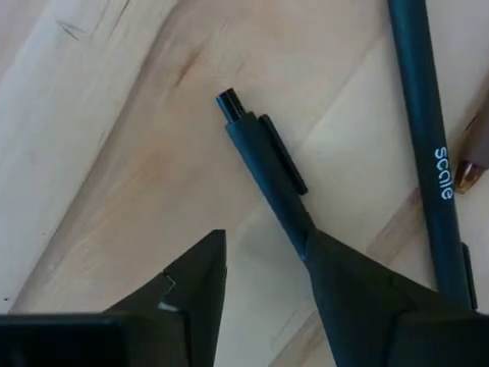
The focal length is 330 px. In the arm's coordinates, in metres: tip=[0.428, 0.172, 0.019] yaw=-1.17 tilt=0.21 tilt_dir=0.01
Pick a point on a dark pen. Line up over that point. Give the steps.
Dark pen: pixel (264, 167)
Where the gripper would land: (263, 235)
Gap right in the image ≈ -0.002 m
Gap up in the image ≈ 0.026 m
Image right, in the arm's axes = (cos(yaw), sin(yaw)) = (cos(-1.17), sin(-1.17)) = (0.390, -0.921)
Image up, in the arm's axes = (-sin(yaw), cos(yaw)) = (0.921, 0.390)
Move = gap right × image right + gap up × image up = -0.002 × (0.390, -0.921) + 0.026 × (0.921, 0.390) = (0.023, 0.012) m
New position = tip + move = (0.428, 0.172) + (0.023, 0.012) = (0.451, 0.184) m
Distance to move = √(0.023² + 0.012²) = 0.026 m
Lined up before the move (within 0.02 m)? 0.026 ≥ 0.02, so no
